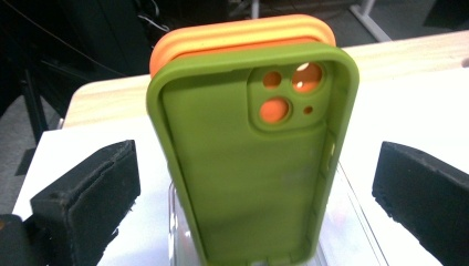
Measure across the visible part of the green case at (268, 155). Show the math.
Actual span ≈ 7.6 cm
Opposite edges: (169, 165), (339, 149)
Span in the image = √((339 − 169)² + (165 − 149)²) = 171 px
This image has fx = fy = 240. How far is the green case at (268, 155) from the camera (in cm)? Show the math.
Depth = focal length × actual span / span in the image = 240 × 7.6 / 171 = 10.7 cm
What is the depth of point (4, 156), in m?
1.038
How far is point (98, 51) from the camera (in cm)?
104.4
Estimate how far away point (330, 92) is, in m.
0.098
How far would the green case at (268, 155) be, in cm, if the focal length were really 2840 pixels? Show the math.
Depth = focal length × actual span / span in the image = 2840 × 7.6 / 171 = 126.2 cm
